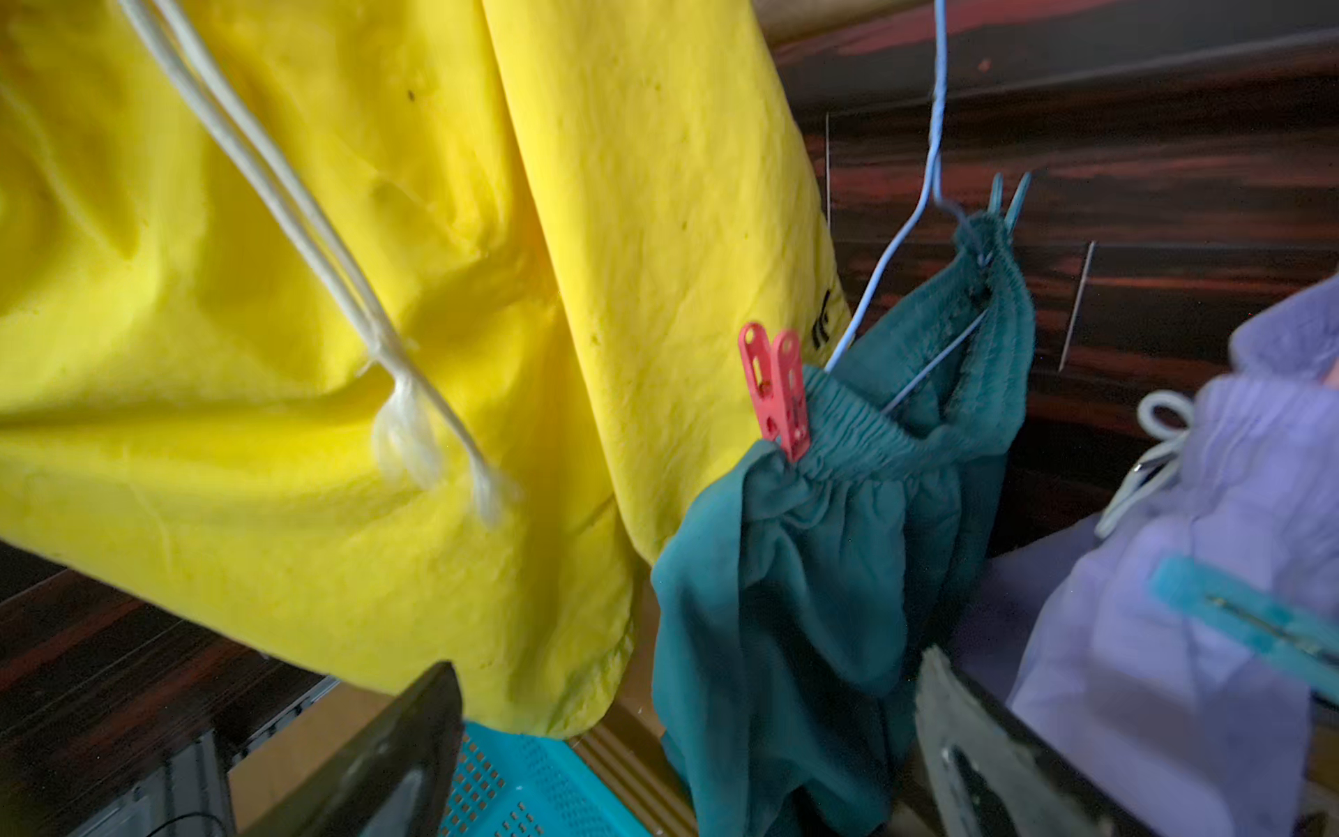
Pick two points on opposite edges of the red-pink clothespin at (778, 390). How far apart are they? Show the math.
True size ~ 2.1 cm
Endpoints: (750, 394), (803, 388)
Apparent size = sqrt((803 - 750)**2 + (394 - 388)**2) = 53 px
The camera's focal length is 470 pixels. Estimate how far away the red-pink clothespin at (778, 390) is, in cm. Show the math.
Distance = focal length * true size / apparent size = 470 * 2.1 / 53 = 18.6 cm
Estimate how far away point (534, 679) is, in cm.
25.1
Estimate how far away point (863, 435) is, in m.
0.20
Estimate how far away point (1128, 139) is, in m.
0.34
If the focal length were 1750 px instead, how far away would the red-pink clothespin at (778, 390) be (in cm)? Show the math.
Distance = focal length * true size / apparent size = 1750 * 2.1 / 53 = 69.3 cm
